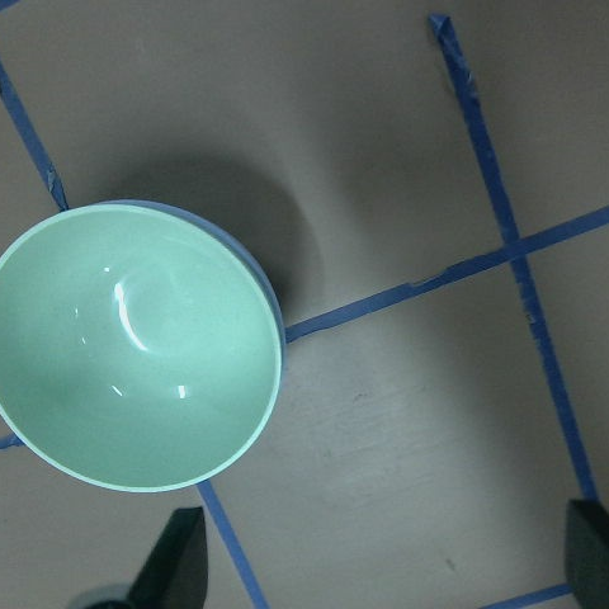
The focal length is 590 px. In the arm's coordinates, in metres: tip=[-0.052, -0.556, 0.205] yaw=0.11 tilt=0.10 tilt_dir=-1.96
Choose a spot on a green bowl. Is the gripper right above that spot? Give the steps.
Green bowl: pixel (131, 344)
Where the gripper would land: (374, 330)
Error right in the image ≈ -0.148 m
Error up in the image ≈ -0.004 m
Image right, in the arm's axes = (cos(yaw), sin(yaw)) = (cos(0.11), sin(0.11)) = (0.994, 0.110)
Image up, in the arm's axes = (-sin(yaw), cos(yaw)) = (-0.110, 0.994)
Move = error right × image right + error up × image up = -0.148 × (0.994, 0.110) + (-0.004) × (-0.110, 0.994) = (-0.147, -0.020) m
New position = tip + move = (-0.052, -0.556) + (-0.147, -0.020) = (-0.199, -0.576) m
Length of the move = √((-0.147)² + (-0.020)²) = 0.148 m
Lined up (within 0.02 m)? 0.148 ≥ 0.02, so no
